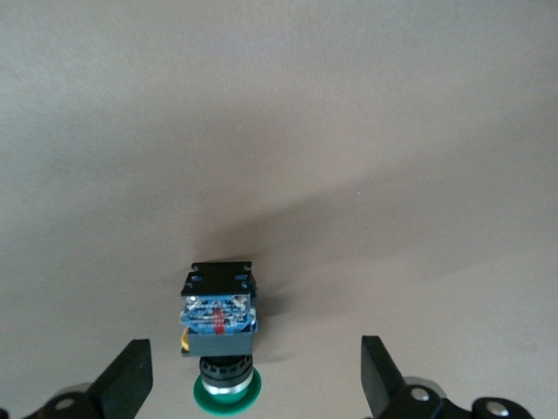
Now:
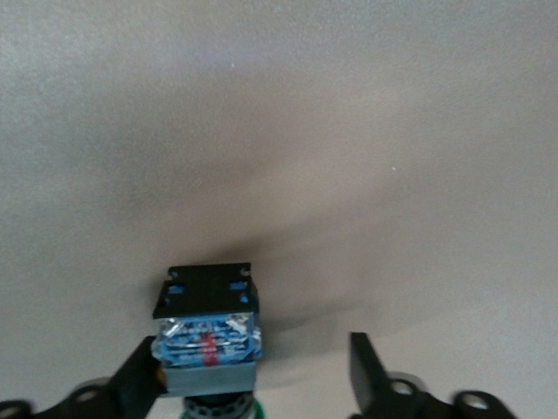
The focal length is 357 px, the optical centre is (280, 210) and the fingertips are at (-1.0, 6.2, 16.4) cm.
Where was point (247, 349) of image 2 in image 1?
[246, 322]
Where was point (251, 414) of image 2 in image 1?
[250, 375]
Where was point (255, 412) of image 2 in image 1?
[253, 374]
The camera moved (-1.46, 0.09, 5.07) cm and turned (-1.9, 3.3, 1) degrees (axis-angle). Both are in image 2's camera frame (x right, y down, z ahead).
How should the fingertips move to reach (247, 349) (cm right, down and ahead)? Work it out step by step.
In image 1: (246, 322)
Lens distortion: small
Corrected for the turn = (246, 322) rotated by (1.9, -3.3, -1) degrees = (227, 311)
Parallax in y = 311 - 349 = -38 px
Pixels from centre = 311 - 210 = 101 px
Depth = (focal length * move down - pixels from centre * move ahead) / parallax = (357 * 0.09 - 101 * 5.07) / (-38) = (32.13 - 512.07) / (-38) = -479.94 / (-38) = 12.6 cm
Right of the camera = (x - centre x) * depth / focal length = (247 - 280) * 12.6 / 357 = -1.2 cm
Down from the camera = (y - centre y) * depth / focal length = (349 - 210) * 12.6 / 357 = 4.9 cm
From the fingertips = (right, down, depth) - fingertips = (-1.2, 4.9, 12.6) - (-1.0, 6.2, 16.4) = (-0.2, -1.3, -3.8) cm
If I closed now, would that point be between the fingertips? maybe
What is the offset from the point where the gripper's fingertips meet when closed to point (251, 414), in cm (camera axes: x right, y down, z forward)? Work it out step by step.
In image 1: (250, 375)
Lens distortion: small
Corrected for the turn = (250, 375) rotated by (1.9, -3.3, -1) degrees = (233, 362)
Parallax in y = 362 - 414 = -52 px
Pixels from centre = 362 - 210 = 152 px
Depth = (focal length * move down - pixels from centre * move ahead) / parallax = (357 * 0.09 - 152 * 5.07) / (-52) = (32.13 - 770.64) / (-52) = -738.51 / (-52) = 14.2 cm
Right of the camera = (x - centre x) * depth / focal length = (251 - 280) * 14.2 / 357 = -1.2 cm
Down from the camera = (y - centre y) * depth / focal length = (414 - 210) * 14.2 / 357 = 8.1 cm
From the fingertips = (right, down, depth) - fingertips = (-1.2, 8.1, 14.2) - (-1.0, 6.2, 16.4) = (-0.2, 1.9, -2.2) cm
If I closed now, would that point be between the fingertips? maybe
